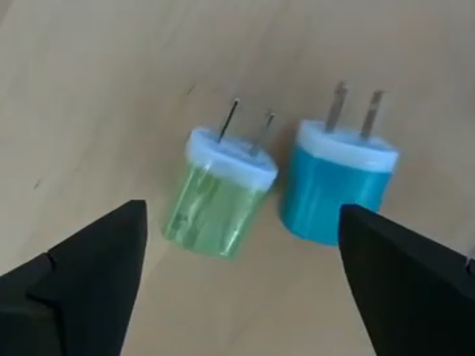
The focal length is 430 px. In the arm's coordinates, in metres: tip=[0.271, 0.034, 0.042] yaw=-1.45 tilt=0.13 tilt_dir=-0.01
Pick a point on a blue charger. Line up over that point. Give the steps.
Blue charger: pixel (340, 184)
Spot straight below the gripper: (233, 191)
Gap right in the picture ≈ 0.033 m
Gap up in the picture ≈ 0.002 m
Picture right, in the arm's axes = (cos(yaw), sin(yaw)) = (cos(-1.45), sin(-1.45)) = (0.121, -0.993)
Picture up, in the arm's axes = (-sin(yaw), cos(yaw)) = (0.993, 0.121)
Move = gap right × picture right + gap up × picture up = 0.033 × (0.121, -0.993) + 0.002 × (0.993, 0.121) = (0.006, -0.033) m
Goal = tip + move = (0.271, 0.034) + (0.006, -0.033) = (0.277, 0.001) m
Length of the move = √(0.006² + (-0.033)²) = 0.034 m
Lined up to begin with (within 0.02 m)? 0.034 ≥ 0.02, so no
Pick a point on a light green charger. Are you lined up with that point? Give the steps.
Light green charger: pixel (216, 197)
Spot straight below the gripper: (233, 191)
Gap right in the picture ≈ -0.004 m
Gap up in the picture ≈ -0.002 m
Picture right, in the arm's axes = (cos(yaw), sin(yaw)) = (cos(-1.45), sin(-1.45)) = (0.121, -0.993)
Picture up, in the arm's axes = (-sin(yaw), cos(yaw)) = (0.993, 0.121)
Move = gap right × picture right + gap up × picture up = -0.004 × (0.121, -0.993) + (-0.002) × (0.993, 0.121) = (-0.002, 0.004) m
Goal = tip + move = (0.271, 0.034) + (-0.002, 0.004) = (0.269, 0.038) m
Length of the move = √((-0.002)² + 0.004²) = 0.004 m
Lined up (within 0.02 m)? 0.004 < 0.02, so yes
